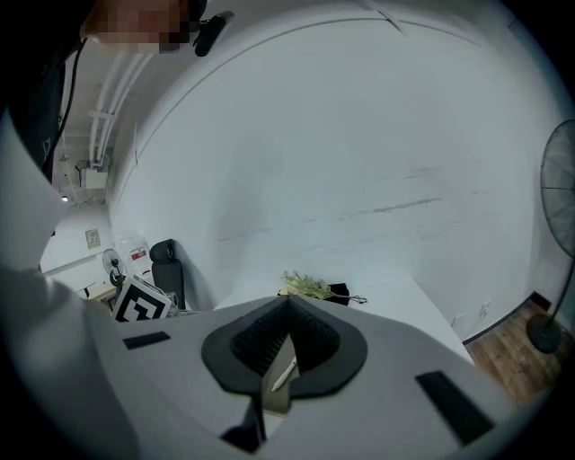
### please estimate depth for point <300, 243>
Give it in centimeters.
55.7 centimeters.

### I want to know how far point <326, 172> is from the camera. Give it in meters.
0.471 meters.

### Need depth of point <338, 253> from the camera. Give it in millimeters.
517 millimeters.

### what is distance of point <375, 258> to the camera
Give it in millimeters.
473 millimeters.

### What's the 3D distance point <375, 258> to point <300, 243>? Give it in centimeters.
30.5 centimeters.

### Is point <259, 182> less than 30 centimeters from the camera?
No.

